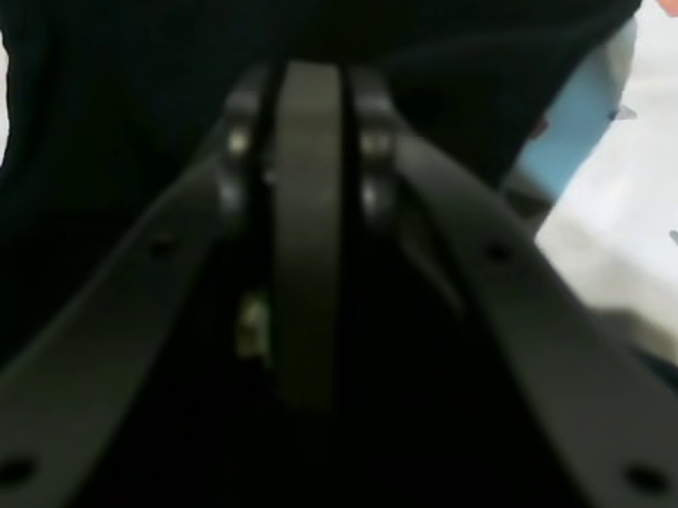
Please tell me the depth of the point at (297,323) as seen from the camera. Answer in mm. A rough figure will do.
It's 100 mm away.
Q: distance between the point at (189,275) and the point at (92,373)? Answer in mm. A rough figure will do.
They're about 16 mm apart.
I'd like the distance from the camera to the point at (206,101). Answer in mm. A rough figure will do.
The depth is 173 mm.
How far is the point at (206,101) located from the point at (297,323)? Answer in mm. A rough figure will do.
That's roughly 88 mm.
